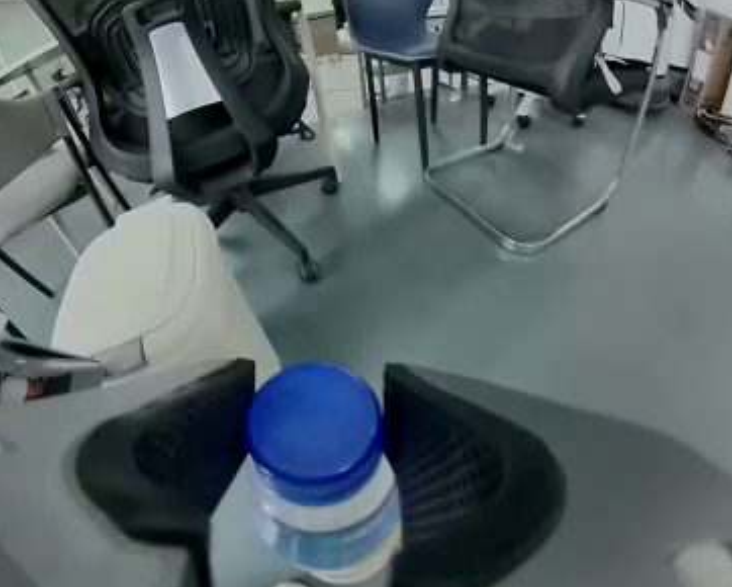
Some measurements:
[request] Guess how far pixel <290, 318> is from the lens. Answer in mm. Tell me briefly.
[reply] About 741 mm.
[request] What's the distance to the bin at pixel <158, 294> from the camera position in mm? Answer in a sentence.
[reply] It's roughly 280 mm from the lens.
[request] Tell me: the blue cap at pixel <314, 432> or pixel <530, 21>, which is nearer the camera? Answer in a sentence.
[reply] The blue cap at pixel <314, 432> is the nearer one.
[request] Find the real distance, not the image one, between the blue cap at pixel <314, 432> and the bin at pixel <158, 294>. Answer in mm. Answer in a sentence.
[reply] I get 278 mm.
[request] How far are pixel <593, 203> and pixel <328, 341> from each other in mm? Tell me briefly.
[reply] Straight line: 937 mm.
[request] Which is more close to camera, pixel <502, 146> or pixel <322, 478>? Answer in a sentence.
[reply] Pixel <322, 478> is the nearer one.
